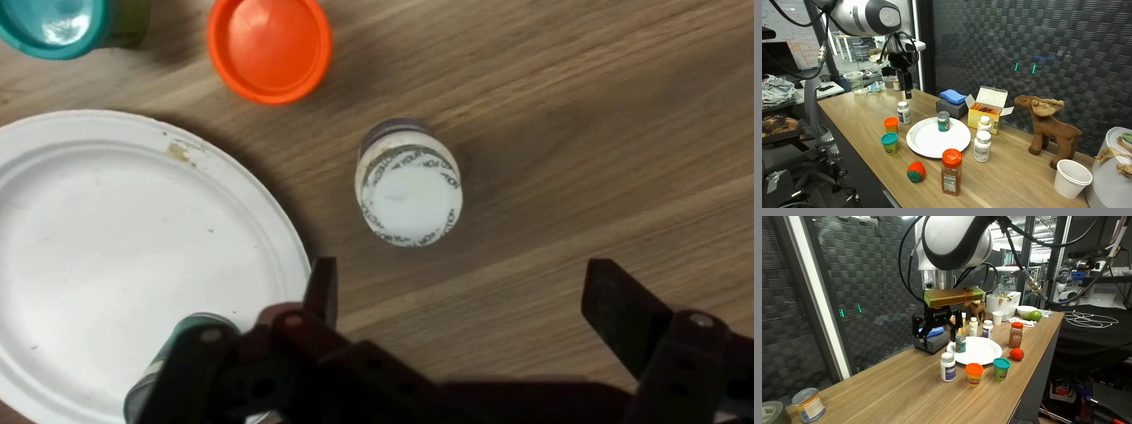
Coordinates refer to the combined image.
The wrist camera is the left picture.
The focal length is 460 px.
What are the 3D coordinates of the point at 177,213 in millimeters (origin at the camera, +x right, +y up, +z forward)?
(-114, -1, 265)

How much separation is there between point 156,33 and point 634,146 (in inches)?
10.36

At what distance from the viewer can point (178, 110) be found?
0.250 m

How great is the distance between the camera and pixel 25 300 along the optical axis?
280 millimetres

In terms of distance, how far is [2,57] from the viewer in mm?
241

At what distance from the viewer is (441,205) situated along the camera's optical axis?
0.589 ft

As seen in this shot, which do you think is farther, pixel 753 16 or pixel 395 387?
pixel 753 16

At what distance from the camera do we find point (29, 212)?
260mm

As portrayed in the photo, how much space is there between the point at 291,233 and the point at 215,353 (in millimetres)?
152

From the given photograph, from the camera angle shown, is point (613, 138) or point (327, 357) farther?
point (613, 138)

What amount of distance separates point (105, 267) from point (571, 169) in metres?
0.277

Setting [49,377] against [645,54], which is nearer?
[645,54]

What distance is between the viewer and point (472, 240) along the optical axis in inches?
10.82

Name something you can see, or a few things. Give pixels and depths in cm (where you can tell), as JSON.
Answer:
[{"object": "green can", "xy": [164, 358]}, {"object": "plate", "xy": [115, 245], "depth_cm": 27.1}]

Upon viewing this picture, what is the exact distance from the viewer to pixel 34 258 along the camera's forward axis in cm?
27.2

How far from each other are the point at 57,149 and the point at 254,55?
0.420 ft

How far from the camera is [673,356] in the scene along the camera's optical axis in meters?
0.094

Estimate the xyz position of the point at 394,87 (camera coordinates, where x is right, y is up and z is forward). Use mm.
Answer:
(9, 67, 246)
